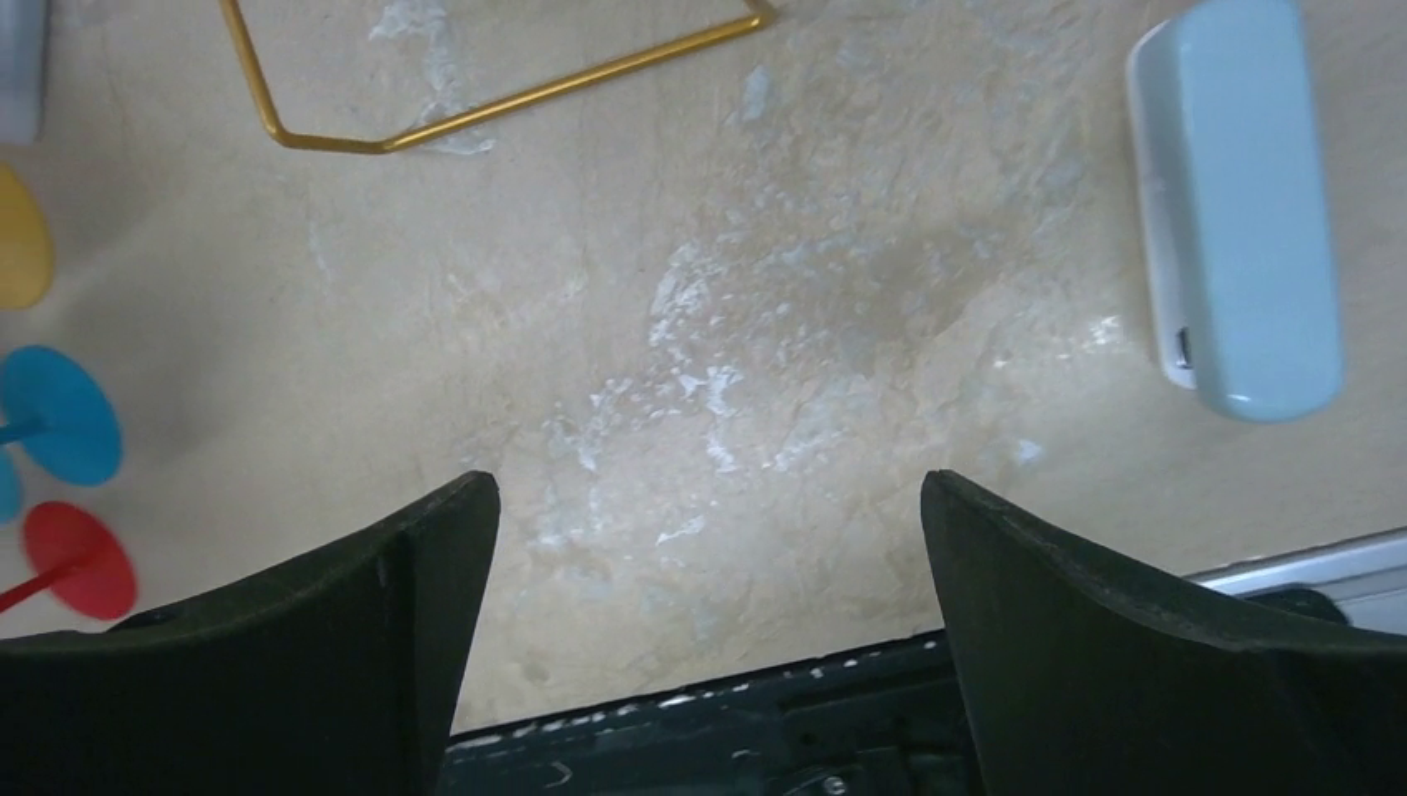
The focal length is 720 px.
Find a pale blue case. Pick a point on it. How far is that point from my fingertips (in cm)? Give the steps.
Where the fingertips would meet: at (708, 483), depth ≈ 15.0 cm
Pale blue case: at (1236, 199), depth ≈ 17.1 cm
Ahead = object depth − fingertip depth = 17.1 − 15.0 = 2.1 cm
Right of the fingertips ≈ 12.6 cm
Down from the fingertips ≈ -6.6 cm
Total distance = √(ahead² + right² + down²) = √(2.1² + 12.6² + (-6.6)²) = 14.4 cm
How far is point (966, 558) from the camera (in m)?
0.124
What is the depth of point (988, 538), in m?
0.114
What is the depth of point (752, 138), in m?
0.235
